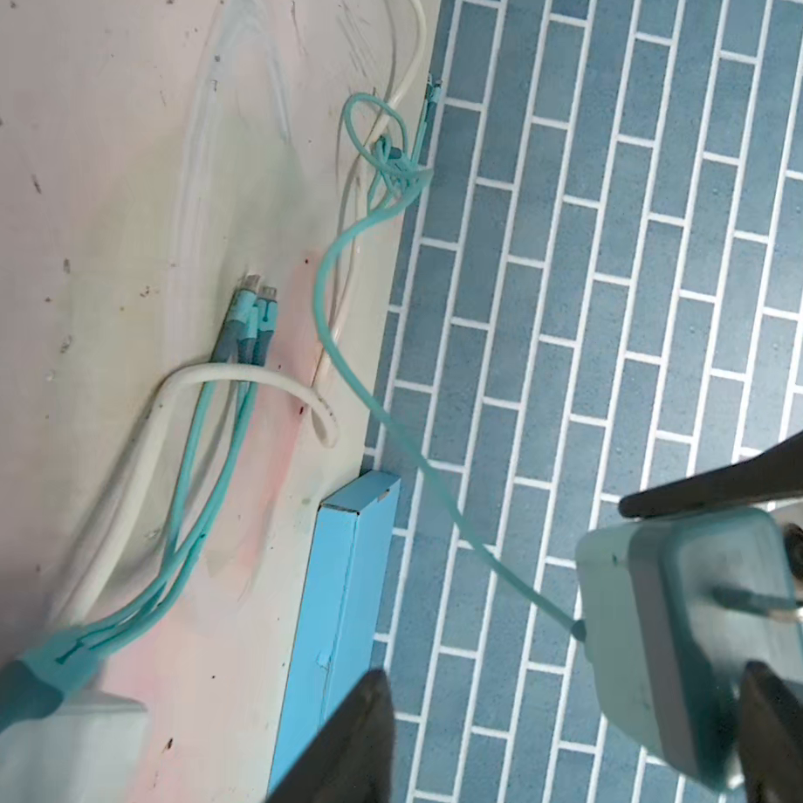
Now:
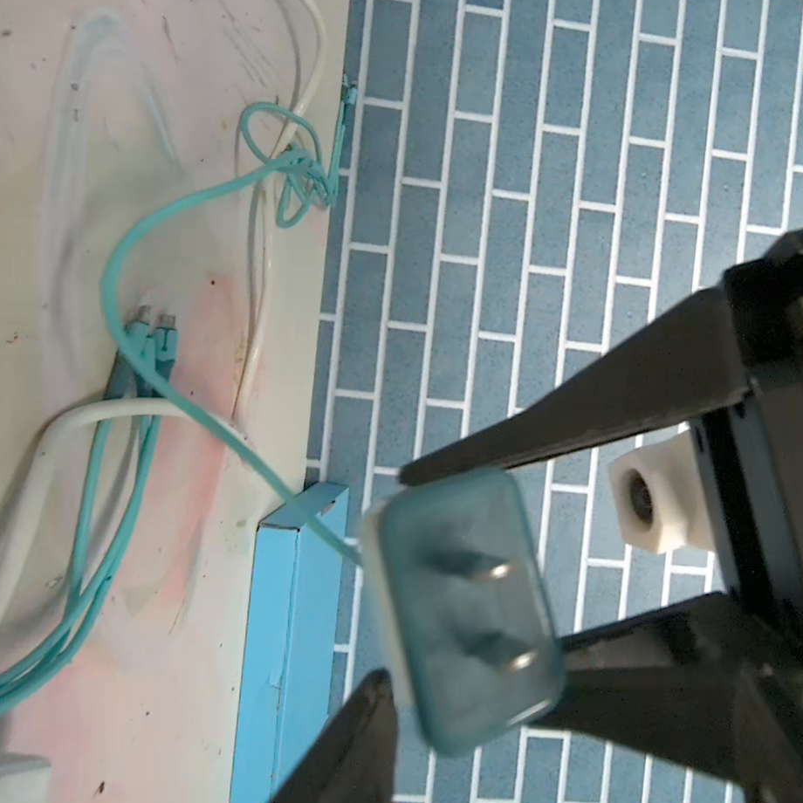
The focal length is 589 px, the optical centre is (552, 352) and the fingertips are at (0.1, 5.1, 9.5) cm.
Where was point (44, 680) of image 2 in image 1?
[144, 628]
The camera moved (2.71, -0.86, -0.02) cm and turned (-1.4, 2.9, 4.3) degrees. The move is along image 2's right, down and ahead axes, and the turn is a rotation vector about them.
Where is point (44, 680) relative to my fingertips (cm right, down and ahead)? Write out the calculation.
In image 1: (144, 628)
Lens distortion: small
Corrected for the turn = (144, 628) rotated by (1.4, -2.9, -4.3) degrees = (126, 652)
Parallax in x = 126 - 44 = 82 px
Pixels from centre = 126 - 552 = -426 px
Depth = (focal length * move right - pixels from centre * move ahead) / parallax = (589 * 2.71 - (-426) * (-0.02)) / 82 = (1596.19 - 8.52) / 82 = 1587.67 / 82 = 19.4 cm
Right of the camera: about -16.9 cm
Down from the camera: about 10.1 cm
Offset = (right, down, depth) - fingertips = (-16.9, 10.1, 19.4) - (0.1, 5.1, 9.5) = (-17.0, 5.0, 9.9) cm
Would closing now pinch that exact spot? no
